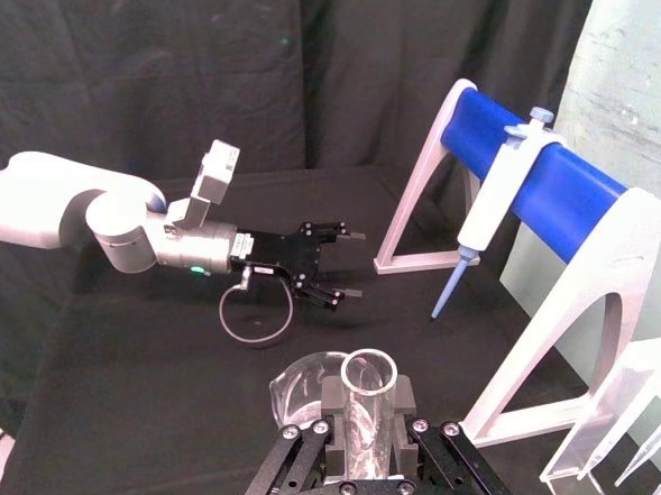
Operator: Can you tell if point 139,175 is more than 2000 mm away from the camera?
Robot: no
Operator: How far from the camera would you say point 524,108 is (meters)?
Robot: 0.833 m
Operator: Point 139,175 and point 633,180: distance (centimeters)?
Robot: 89.6 cm
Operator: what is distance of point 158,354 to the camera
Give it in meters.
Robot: 0.515 m
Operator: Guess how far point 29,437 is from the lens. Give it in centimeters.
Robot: 43.0 cm
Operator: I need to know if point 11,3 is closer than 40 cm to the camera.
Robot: no
